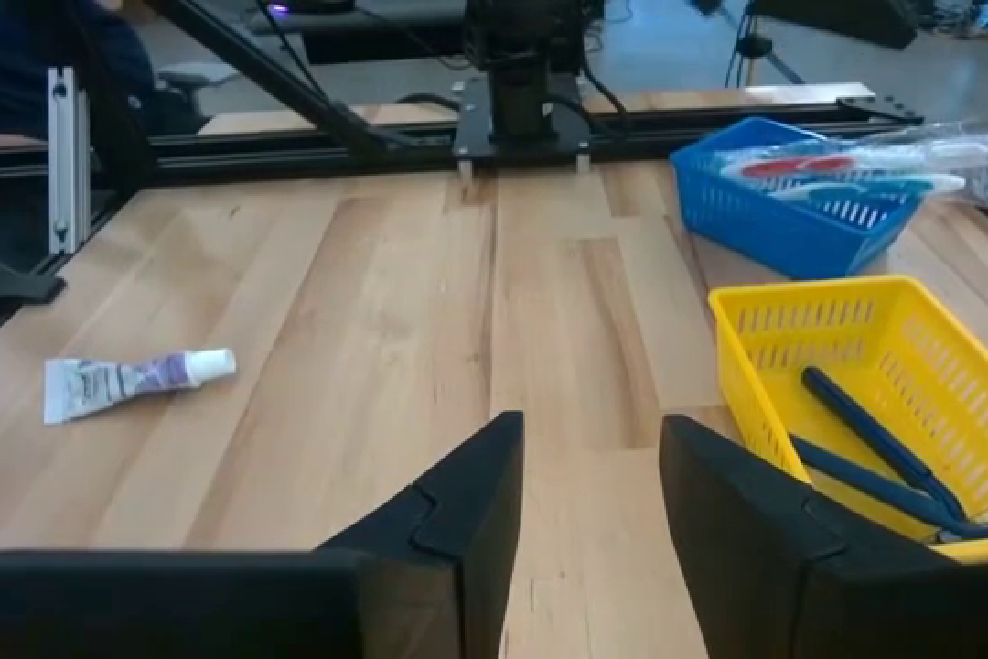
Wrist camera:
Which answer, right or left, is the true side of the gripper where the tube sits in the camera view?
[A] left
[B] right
[A]
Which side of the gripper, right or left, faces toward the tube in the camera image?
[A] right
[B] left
[B]
